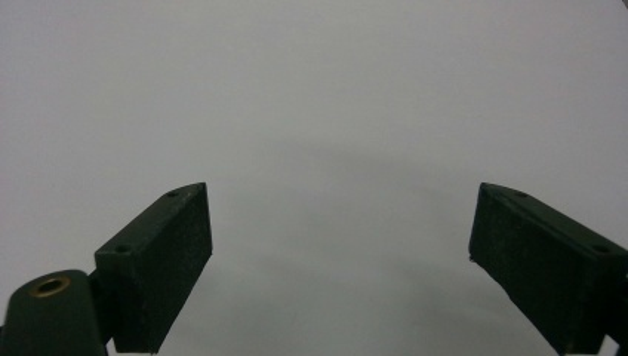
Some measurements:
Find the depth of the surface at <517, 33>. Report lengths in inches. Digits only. 9.0
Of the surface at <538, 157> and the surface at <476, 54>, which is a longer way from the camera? surface at <476, 54>
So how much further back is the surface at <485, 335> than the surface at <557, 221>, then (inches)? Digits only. 1.2
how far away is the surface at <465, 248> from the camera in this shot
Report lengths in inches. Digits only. 4.8
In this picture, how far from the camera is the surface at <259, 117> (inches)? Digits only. 6.7
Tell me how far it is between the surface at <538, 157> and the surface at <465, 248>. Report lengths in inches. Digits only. 2.7
